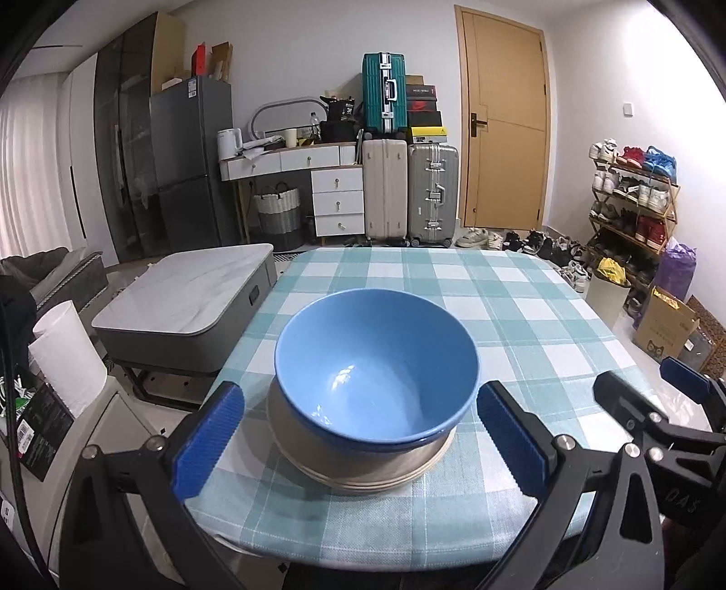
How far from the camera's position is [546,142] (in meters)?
1.873

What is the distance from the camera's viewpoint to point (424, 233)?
1886mm

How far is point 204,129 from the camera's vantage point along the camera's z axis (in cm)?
143.3

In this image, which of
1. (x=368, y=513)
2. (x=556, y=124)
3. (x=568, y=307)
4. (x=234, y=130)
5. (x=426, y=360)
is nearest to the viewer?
(x=368, y=513)

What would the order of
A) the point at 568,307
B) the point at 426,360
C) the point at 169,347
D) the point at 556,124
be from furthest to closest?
1. the point at 556,124
2. the point at 169,347
3. the point at 568,307
4. the point at 426,360

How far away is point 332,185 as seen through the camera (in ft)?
5.713

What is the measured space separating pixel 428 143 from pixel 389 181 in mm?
404

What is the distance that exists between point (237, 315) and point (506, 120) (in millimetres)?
2540

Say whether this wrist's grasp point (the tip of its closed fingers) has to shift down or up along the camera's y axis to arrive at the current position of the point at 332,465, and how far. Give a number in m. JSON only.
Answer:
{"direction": "down", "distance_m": 0.109}

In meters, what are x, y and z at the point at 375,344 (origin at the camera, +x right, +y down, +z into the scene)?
(0.015, 0.045, 0.299)

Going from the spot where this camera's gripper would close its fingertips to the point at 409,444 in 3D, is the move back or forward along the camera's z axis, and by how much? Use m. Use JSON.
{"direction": "forward", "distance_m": 0.028}

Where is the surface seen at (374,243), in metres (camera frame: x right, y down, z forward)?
(0.091, -0.419, 1.949)

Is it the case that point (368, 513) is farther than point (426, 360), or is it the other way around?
point (426, 360)

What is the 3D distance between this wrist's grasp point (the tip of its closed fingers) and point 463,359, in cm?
13.8

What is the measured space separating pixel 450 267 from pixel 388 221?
4.338ft

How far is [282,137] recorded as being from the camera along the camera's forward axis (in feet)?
5.270

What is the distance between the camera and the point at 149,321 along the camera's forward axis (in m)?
0.626

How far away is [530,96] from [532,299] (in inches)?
97.83

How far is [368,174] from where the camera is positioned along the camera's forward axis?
1690 mm

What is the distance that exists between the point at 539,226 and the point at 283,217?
239.3 centimetres

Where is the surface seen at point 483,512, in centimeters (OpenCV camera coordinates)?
(11.4, 19.8, 18.8)

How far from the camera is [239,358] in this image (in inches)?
15.13

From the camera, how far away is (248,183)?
1.964 m

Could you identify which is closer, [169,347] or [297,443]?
[297,443]

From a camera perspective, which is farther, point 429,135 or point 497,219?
point 497,219

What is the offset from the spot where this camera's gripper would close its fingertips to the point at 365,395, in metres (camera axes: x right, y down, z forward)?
(0.005, 0.061, 0.146)

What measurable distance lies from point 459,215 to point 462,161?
49.5 centimetres
